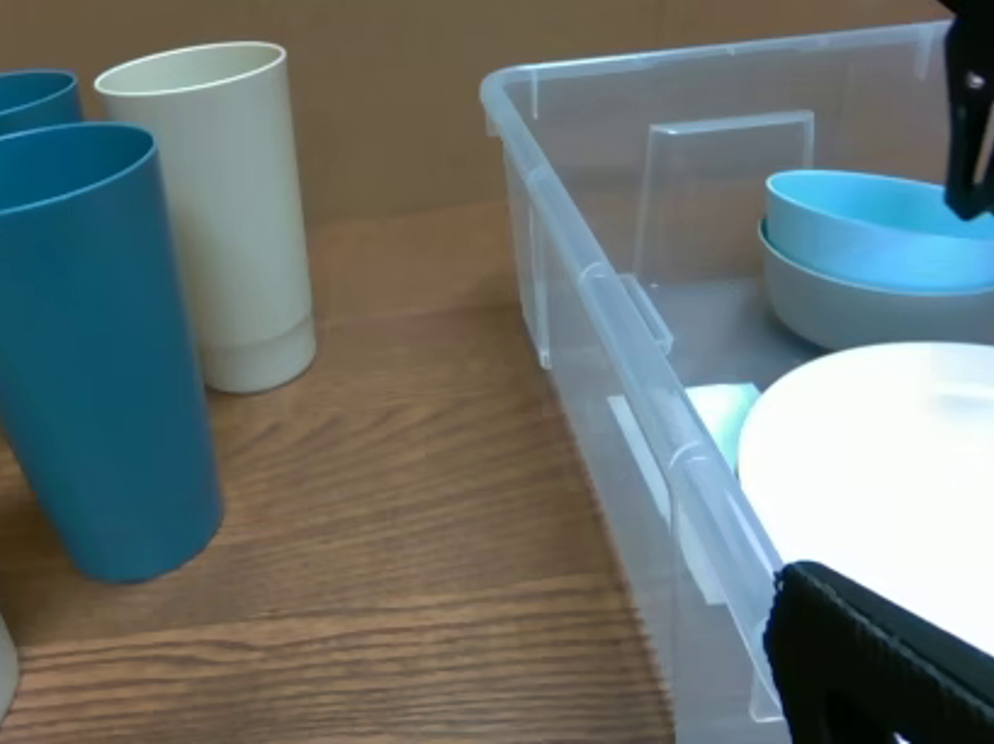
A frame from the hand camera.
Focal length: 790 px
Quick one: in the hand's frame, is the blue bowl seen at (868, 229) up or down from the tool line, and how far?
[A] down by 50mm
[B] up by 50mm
[A] down by 50mm
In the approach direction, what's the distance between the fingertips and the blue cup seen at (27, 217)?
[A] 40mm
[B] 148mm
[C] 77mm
[B] 148mm
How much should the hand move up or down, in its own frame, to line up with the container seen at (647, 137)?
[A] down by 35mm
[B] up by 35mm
[A] down by 35mm
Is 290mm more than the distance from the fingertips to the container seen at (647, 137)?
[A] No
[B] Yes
[A] No
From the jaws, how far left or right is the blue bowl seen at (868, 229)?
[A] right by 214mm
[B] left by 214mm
[A] right by 214mm
